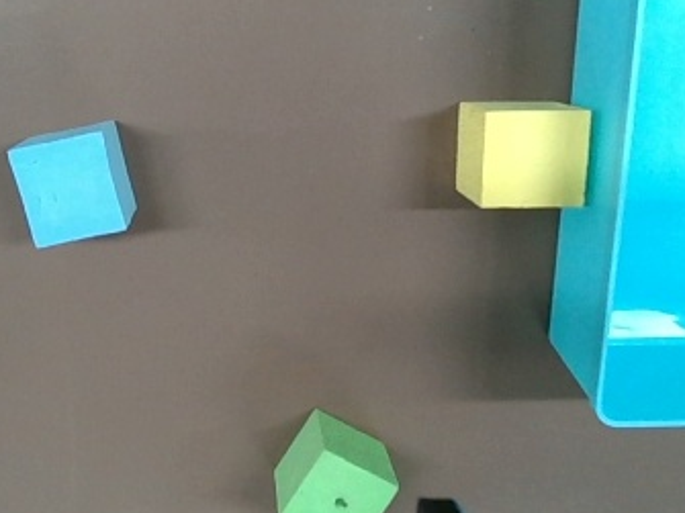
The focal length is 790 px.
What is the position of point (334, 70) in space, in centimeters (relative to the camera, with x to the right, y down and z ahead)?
(-0.6, -12.3, 52.1)

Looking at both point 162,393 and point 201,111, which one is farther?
point 162,393

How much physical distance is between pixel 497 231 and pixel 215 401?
0.235 m

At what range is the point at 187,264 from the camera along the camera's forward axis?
545mm

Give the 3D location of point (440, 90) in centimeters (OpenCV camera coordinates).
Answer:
(6.4, -11.1, 53.5)

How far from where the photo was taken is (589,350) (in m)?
0.512

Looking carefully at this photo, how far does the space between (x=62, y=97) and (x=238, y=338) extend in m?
0.207

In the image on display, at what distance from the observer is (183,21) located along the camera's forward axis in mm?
499

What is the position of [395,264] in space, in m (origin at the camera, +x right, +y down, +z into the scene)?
(0.035, 0.005, 0.565)

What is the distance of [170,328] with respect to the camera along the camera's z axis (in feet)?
1.827

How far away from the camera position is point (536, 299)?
0.586 metres

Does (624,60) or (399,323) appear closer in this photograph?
(624,60)

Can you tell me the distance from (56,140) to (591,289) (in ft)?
1.116

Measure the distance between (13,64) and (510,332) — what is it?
392mm

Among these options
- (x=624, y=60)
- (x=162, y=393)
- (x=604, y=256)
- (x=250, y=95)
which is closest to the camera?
(x=624, y=60)

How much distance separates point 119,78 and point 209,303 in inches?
6.58

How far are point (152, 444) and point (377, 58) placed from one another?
1.054 ft

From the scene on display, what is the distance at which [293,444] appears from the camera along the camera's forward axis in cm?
59.1

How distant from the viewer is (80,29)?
492 mm

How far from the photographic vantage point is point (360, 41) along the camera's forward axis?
51.9 centimetres

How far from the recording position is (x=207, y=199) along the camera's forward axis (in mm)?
534

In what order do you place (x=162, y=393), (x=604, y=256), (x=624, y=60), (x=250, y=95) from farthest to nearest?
1. (x=162, y=393)
2. (x=250, y=95)
3. (x=604, y=256)
4. (x=624, y=60)

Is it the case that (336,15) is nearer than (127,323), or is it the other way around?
(336,15)
